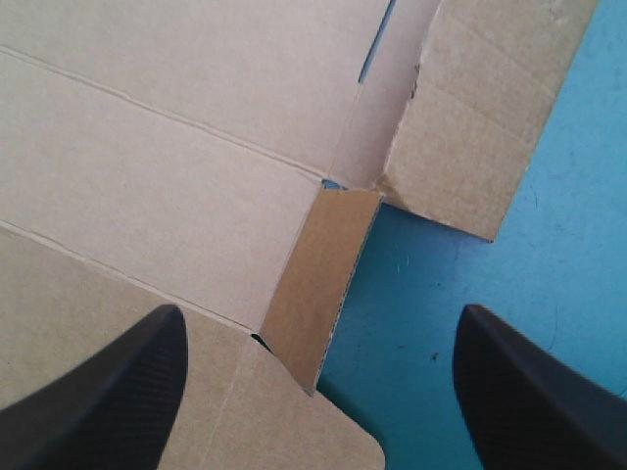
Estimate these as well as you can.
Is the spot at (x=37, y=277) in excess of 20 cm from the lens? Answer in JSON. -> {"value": true}
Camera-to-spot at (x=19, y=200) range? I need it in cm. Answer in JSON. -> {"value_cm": 30.8}
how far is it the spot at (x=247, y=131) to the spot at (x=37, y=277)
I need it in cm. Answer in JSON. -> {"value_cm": 16.1}
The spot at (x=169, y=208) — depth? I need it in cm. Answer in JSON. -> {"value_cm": 29.5}
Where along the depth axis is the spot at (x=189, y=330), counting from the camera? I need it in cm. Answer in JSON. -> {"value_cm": 29.2}
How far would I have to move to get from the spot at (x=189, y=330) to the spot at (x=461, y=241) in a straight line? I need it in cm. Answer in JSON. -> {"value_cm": 16.9}
